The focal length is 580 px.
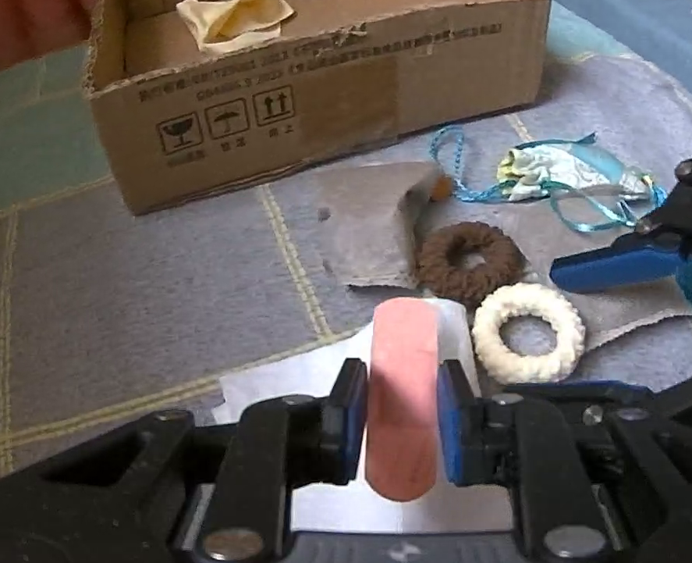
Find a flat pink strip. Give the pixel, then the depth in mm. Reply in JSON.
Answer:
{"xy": [403, 398], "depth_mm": 153}

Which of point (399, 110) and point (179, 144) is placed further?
point (399, 110)

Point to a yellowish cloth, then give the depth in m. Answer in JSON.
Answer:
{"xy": [235, 18], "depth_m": 0.381}

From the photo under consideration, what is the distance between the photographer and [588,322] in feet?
0.734

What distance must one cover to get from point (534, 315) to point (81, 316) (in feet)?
0.670

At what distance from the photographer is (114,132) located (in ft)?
0.837

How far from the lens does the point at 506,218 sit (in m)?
0.268

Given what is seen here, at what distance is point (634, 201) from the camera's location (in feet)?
0.918

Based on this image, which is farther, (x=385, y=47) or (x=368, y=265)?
(x=385, y=47)

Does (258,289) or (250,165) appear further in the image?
(250,165)

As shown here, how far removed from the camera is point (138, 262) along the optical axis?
27.7cm

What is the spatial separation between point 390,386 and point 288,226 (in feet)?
0.491

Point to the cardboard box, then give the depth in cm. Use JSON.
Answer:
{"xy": [325, 100], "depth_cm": 28.7}

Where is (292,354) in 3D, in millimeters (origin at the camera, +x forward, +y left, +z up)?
(240, 22, -30)

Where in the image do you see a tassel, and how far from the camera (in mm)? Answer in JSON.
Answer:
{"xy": [567, 178], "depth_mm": 273}

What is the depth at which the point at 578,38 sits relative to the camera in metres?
0.410

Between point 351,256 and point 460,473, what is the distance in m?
0.155

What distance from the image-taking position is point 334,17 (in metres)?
0.411

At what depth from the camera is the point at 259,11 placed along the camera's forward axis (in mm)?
397

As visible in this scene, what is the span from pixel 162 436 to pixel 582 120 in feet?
1.078

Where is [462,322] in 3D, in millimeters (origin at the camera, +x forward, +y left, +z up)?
(228, -46, -16)
